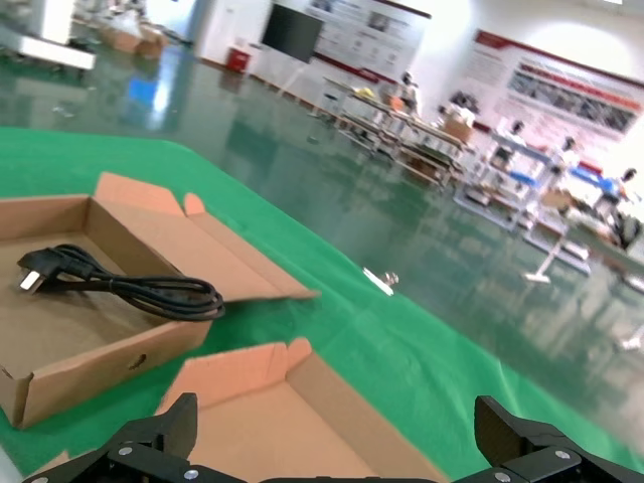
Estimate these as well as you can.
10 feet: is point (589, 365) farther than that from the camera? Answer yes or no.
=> no
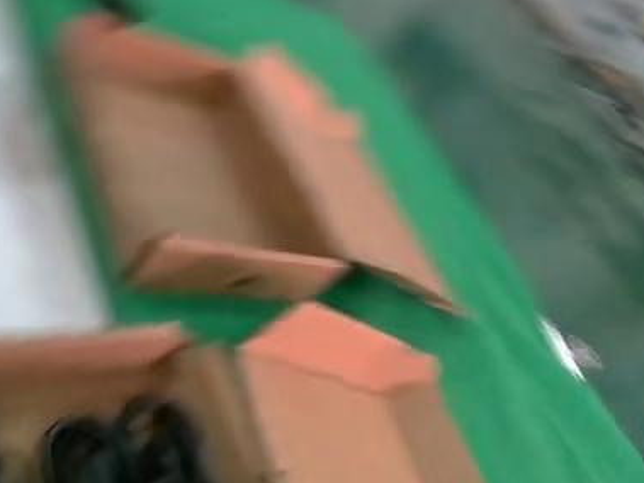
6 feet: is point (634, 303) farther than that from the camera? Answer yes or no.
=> yes
